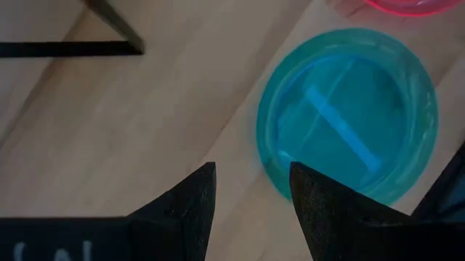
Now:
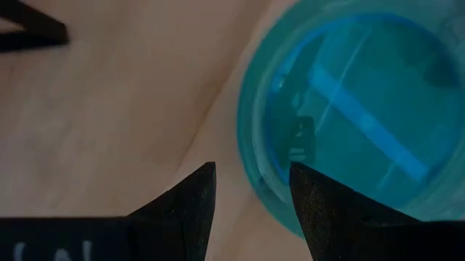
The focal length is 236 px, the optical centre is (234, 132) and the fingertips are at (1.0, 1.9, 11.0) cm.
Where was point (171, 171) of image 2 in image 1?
[202, 153]
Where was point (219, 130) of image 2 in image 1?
[241, 126]
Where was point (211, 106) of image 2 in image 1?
[237, 108]
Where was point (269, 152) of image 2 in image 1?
[276, 144]
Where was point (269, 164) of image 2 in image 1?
[276, 151]
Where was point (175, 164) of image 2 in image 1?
[205, 148]
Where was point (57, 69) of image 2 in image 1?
[132, 71]
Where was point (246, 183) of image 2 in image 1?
[258, 162]
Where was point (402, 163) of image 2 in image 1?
[363, 157]
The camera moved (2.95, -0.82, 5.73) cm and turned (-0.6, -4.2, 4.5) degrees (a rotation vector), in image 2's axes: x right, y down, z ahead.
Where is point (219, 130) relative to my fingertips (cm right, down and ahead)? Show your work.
In image 1: (241, 126)
Lens distortion: small
With the camera's turn undone = (241, 126) rotated by (0.6, 4.2, -4.5) degrees = (258, 122)
Parallax in x = 258 - 219 = 39 px
Pixels from centre = 258 - 234 = 24 px
Depth = (focal length * move right - pixels from centre * move ahead) / parallax = (236 * 2.95 - 24 * 5.73) / 39 = (696.2 - 137.52) / 39 = 558.68 / 39 = 14.3 cm
Right of the camera = (x - centre x) * depth / focal length = (219 - 234) * 14.3 / 236 = -0.9 cm
Down from the camera = (y - centre y) * depth / focal length = (130 - 132) * 14.3 / 236 = -0.1 cm
Offset = (right, down, depth) - fingertips = (-0.9, -0.1, 14.3) - (1.0, 1.9, 11.0) = (-1.9, -2.0, 3.3) cm
Between the fingers? no
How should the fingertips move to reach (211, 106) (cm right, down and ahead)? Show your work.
In image 1: (237, 108)
Lens distortion: small
With the camera's turn undone = (237, 108) rotated by (0.6, 4.2, -4.5) degrees = (252, 105)
Parallax in x = 252 - 211 = 41 px
Pixels from centre = 252 - 234 = 18 px
Depth = (focal length * move right - pixels from centre * move ahead) / parallax = (236 * 2.95 - 18 * 5.73) / 41 = (696.2 - 103.14) / 41 = 593.06 / 41 = 14.5 cm
Right of the camera = (x - centre x) * depth / focal length = (211 - 234) * 14.5 / 236 = -1.4 cm
Down from the camera = (y - centre y) * depth / focal length = (106 - 132) * 14.5 / 236 = -1.6 cm
Offset = (right, down, depth) - fingertips = (-1.4, -1.6, 14.5) - (1.0, 1.9, 11.0) = (-2.4, -3.5, 3.5) cm
Between the fingers? no
